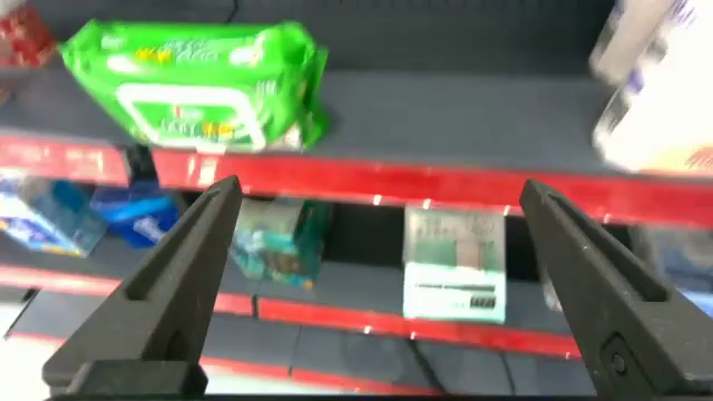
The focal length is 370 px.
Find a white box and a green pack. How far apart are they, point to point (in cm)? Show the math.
White box: at (451, 262), depth ~ 63.0 cm
Green pack: at (195, 84), depth ~ 28.6 cm
Gap in the image plane ~ 34.9 cm
Depth gap = 63.0 - 28.6 = 34.4 cm
Straight-line distance = sqrt(gap in the image plane**2 + depth gap**2) = sqrt(34.9**2 + 34.4**2) = 49.0 cm
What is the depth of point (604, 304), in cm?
8.4
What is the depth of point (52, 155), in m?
0.402
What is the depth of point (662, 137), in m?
0.270
